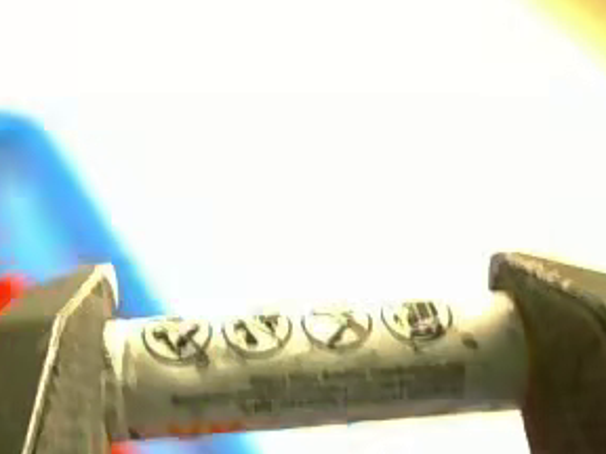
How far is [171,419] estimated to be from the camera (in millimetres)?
91

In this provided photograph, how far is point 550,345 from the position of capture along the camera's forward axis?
8.9 cm

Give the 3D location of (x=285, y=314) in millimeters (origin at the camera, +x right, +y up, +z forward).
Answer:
(-2, -10, 94)

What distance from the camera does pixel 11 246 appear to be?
0.737ft

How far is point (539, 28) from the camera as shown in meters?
0.387

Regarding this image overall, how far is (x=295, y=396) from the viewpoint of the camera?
9.1 centimetres

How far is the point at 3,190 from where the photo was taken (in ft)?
0.713

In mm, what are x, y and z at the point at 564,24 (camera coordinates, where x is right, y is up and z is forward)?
(111, 87, 370)

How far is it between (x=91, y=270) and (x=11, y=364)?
0.95 inches

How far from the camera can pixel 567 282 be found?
8.7cm

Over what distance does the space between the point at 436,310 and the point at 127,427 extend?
3.7 cm

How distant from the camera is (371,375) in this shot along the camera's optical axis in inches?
3.59

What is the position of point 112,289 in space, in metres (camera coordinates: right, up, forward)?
(-0.023, -0.008, 0.099)

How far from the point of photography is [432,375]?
0.093m
